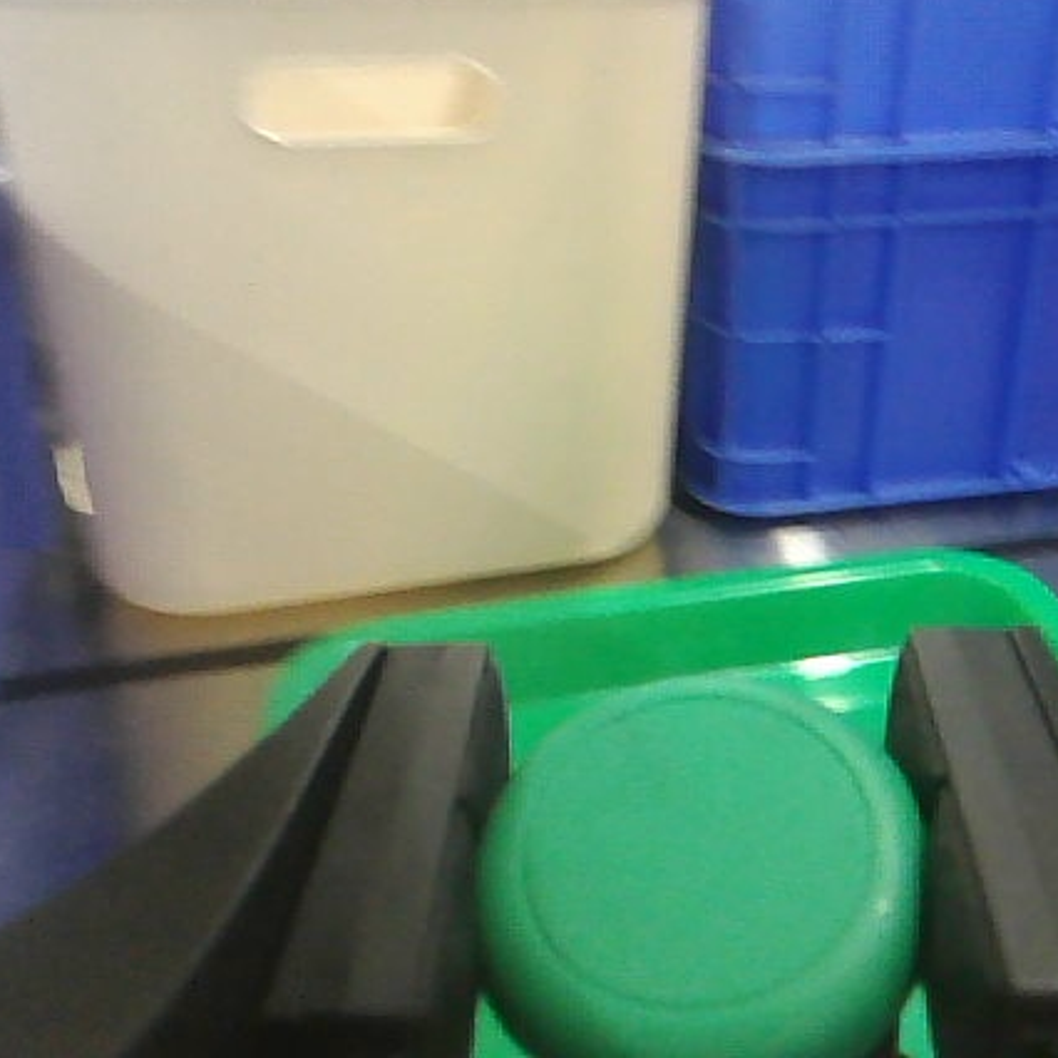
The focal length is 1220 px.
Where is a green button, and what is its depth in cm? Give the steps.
Location: (701, 853)
Endpoints: (480, 869), (917, 869)
Size in pixels = 917 - 480 = 437 px
Actual size ≈ 3.3 cm
Distance from the camera = focal length * actual size / size in pixels = 1220 * 3.3 / 437 = 9.2 cm
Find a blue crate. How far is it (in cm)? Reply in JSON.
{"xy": [1036, 314], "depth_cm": 53.3}
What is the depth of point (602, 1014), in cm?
8.5
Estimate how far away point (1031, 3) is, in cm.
48.0
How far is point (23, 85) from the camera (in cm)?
37.8
